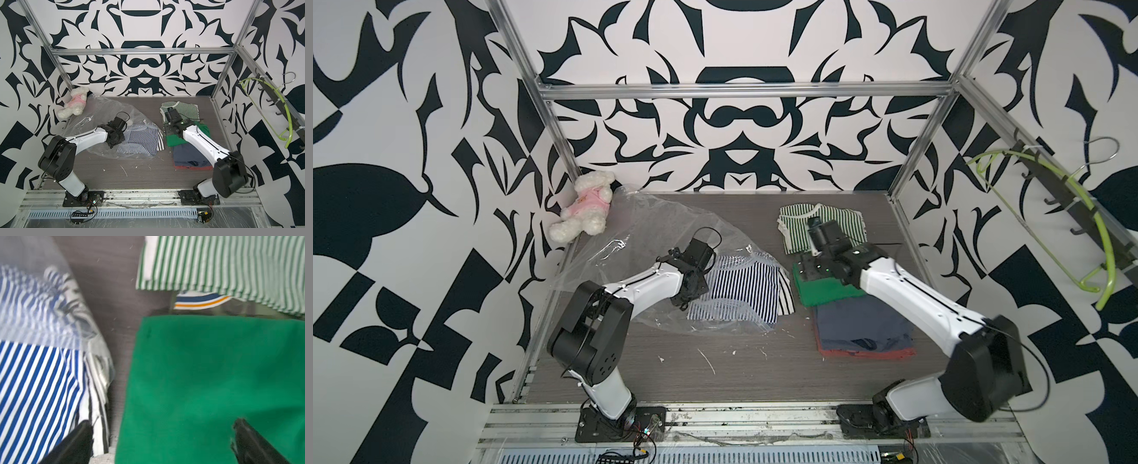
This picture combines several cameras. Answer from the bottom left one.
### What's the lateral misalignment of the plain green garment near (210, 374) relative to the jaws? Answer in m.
About 0.040 meters to the right, I think.

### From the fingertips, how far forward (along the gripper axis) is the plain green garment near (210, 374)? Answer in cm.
Still 8.4 centimeters.

